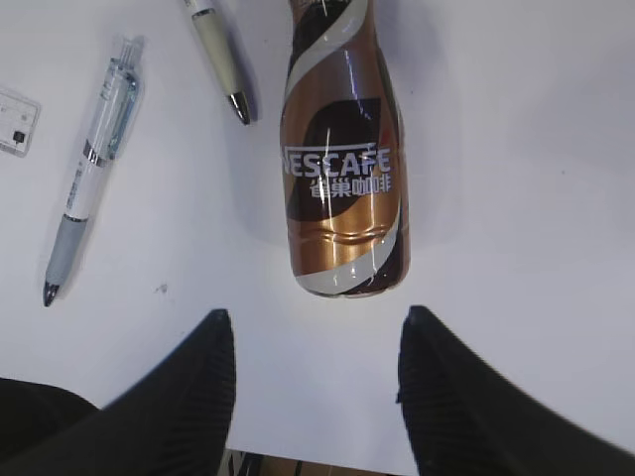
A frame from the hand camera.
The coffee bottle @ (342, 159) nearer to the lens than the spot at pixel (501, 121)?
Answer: Yes.
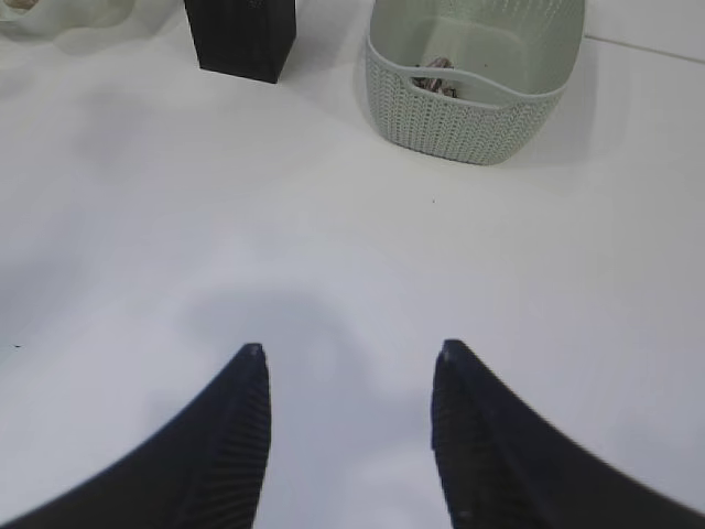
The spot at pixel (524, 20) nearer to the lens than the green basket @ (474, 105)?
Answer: No.
